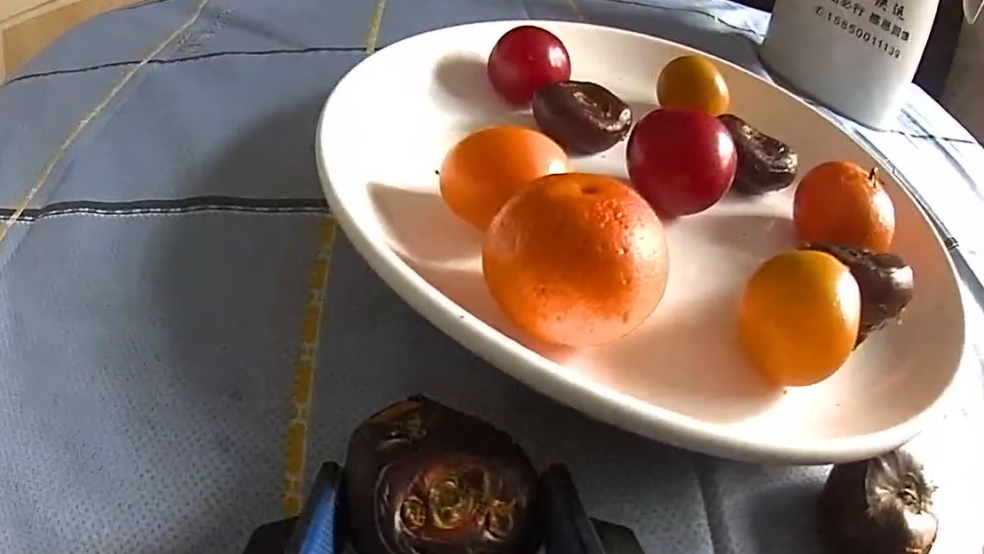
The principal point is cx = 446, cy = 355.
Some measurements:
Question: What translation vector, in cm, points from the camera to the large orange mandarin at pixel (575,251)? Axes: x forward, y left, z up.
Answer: [11.5, -2.9, 2.1]

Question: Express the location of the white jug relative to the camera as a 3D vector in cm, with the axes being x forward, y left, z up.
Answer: [26.6, -29.9, 25.4]

